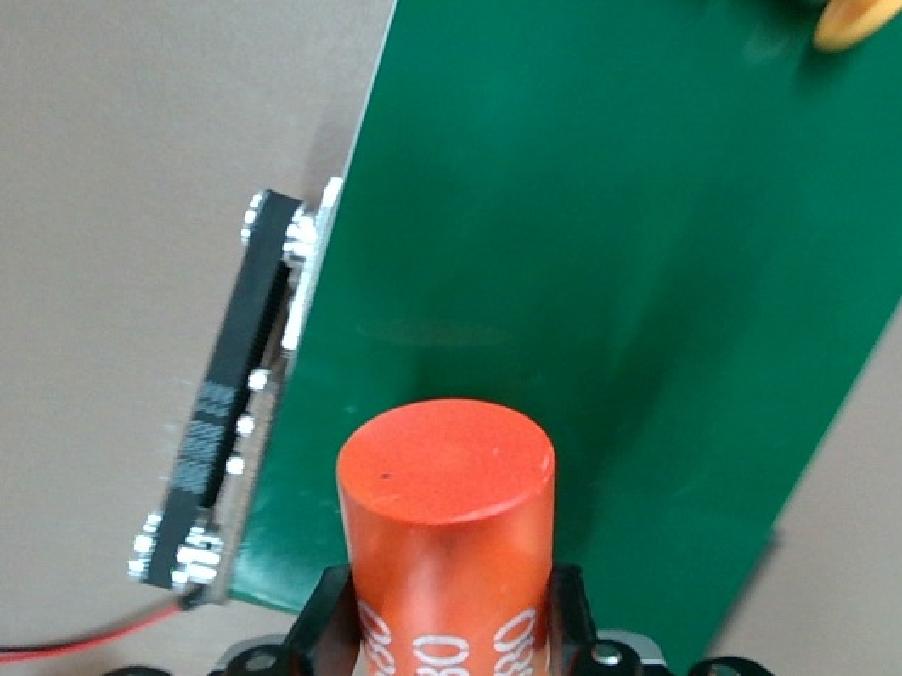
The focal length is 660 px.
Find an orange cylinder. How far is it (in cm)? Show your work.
Position in the image: (445, 479)
Endpoints: (354, 575), (549, 575)
Size in the image = 549 - 354 = 195 px
Actual size: about 4.1 cm
Distance from the camera = focal length * actual size / size in the image = 660 * 4.1 / 195 = 13.9 cm
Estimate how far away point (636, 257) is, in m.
0.17
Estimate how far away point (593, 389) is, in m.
0.18
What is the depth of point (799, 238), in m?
0.17
